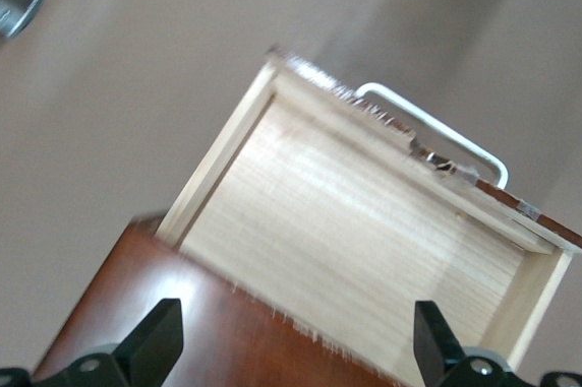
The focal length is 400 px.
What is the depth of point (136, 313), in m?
0.283
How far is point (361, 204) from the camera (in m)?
0.413
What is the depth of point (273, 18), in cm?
50.3
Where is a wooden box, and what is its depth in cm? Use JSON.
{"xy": [311, 203], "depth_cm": 41.1}
